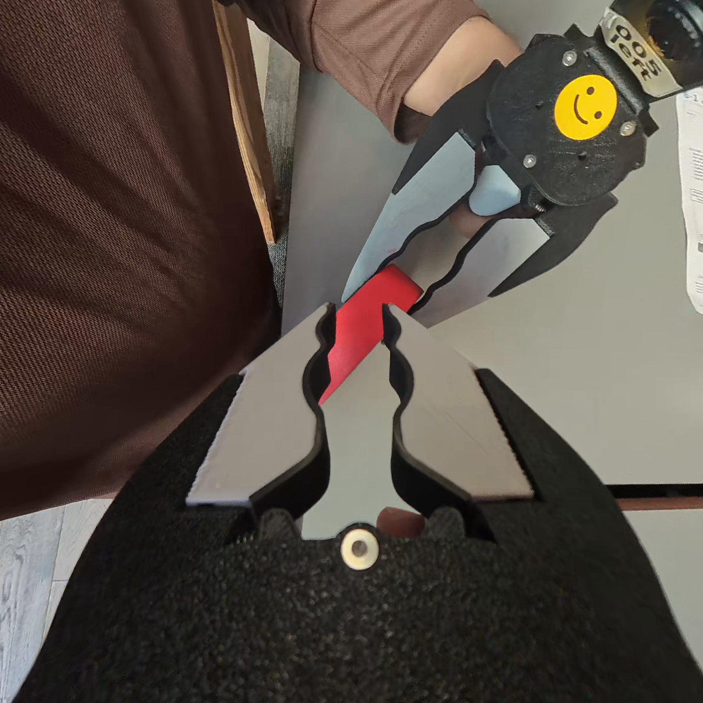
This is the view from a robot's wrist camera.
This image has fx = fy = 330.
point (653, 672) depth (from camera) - 43 millimeters
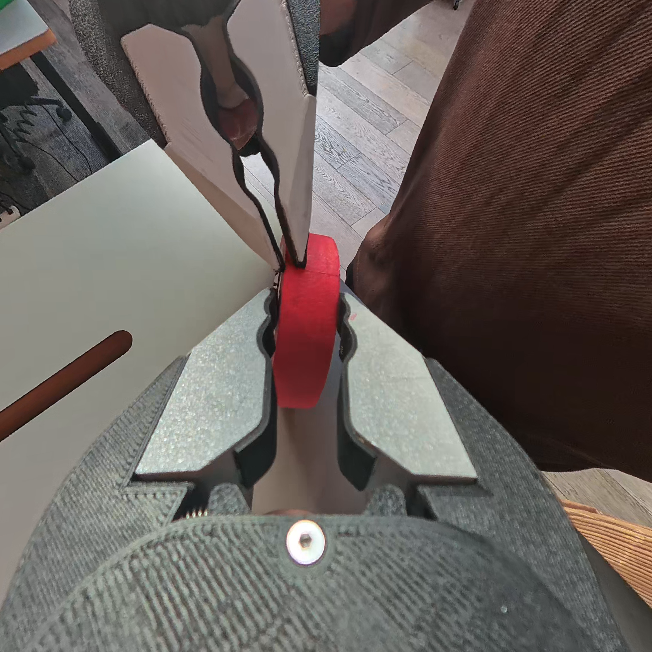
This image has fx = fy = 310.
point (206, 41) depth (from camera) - 131 millimeters
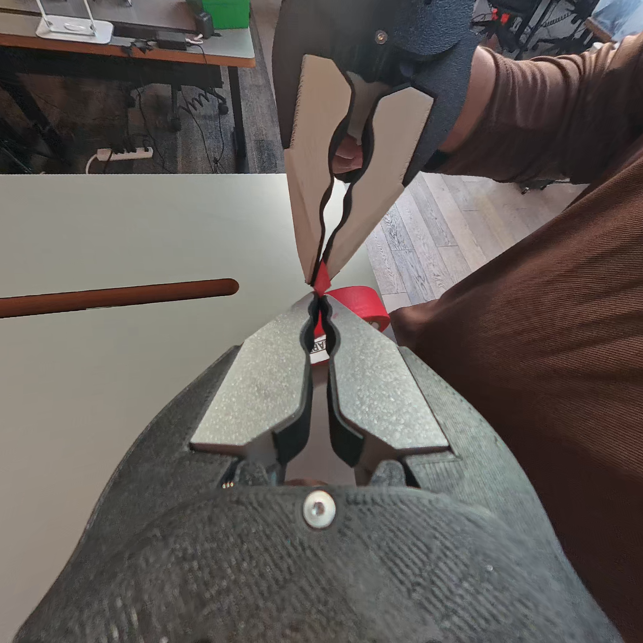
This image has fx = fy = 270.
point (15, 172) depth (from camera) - 1346 millimeters
